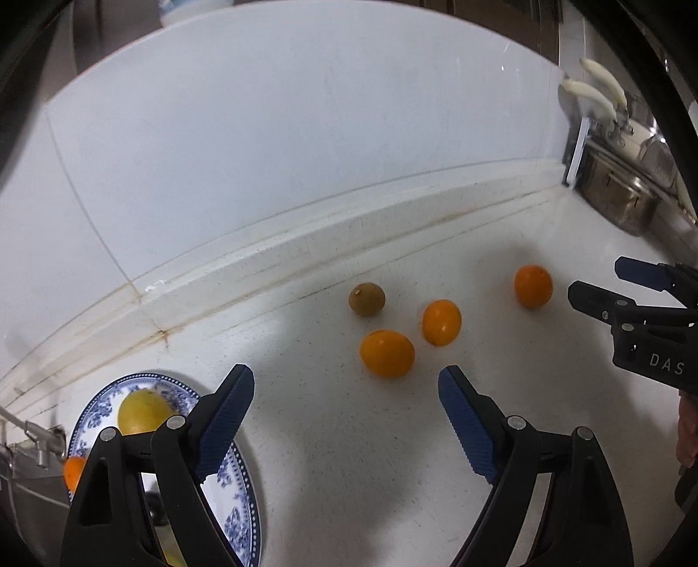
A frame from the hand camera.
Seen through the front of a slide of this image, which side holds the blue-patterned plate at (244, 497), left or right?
left
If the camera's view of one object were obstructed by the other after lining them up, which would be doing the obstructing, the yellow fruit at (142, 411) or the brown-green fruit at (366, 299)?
the yellow fruit
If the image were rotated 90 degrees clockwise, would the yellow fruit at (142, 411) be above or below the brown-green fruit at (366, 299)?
above
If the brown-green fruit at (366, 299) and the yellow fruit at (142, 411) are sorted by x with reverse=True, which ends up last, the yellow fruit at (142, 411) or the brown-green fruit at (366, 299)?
the yellow fruit
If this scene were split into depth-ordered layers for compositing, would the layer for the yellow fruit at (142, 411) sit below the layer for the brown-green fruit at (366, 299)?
no
